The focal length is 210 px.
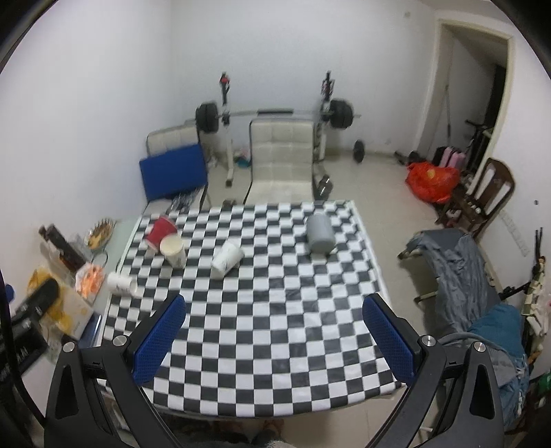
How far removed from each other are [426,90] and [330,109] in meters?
1.583

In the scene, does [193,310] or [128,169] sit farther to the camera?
[128,169]

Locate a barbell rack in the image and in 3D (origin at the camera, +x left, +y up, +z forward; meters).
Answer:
(275, 111), at (-0.018, 1.163, 1.791)

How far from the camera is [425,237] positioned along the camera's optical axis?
48.88 inches

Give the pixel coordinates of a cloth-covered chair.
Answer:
(458, 261)

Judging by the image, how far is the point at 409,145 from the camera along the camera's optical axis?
8.010 feet

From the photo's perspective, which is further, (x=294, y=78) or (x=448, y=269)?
(x=294, y=78)

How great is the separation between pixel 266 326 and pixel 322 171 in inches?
79.04

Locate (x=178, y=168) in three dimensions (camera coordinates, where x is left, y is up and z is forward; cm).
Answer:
(63.5, 44.0, 127.9)

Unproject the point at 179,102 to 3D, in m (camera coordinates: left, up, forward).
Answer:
(0.968, 1.346, 1.718)

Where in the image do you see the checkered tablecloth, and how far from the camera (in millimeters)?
(261, 310), 543 millimeters

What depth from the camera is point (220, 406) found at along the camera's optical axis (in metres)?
0.368

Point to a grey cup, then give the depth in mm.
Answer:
[319,234], 617 mm

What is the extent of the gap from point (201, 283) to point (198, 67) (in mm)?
2165

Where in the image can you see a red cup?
(159,230)

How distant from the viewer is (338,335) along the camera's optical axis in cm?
48.8

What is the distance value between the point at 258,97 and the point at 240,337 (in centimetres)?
224.3

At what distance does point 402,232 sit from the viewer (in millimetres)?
1671

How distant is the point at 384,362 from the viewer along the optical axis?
16.75 inches

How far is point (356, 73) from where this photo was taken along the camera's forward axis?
173.5 cm

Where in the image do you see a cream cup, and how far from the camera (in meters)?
(173, 250), 0.574 meters

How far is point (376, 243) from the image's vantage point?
5.242 ft
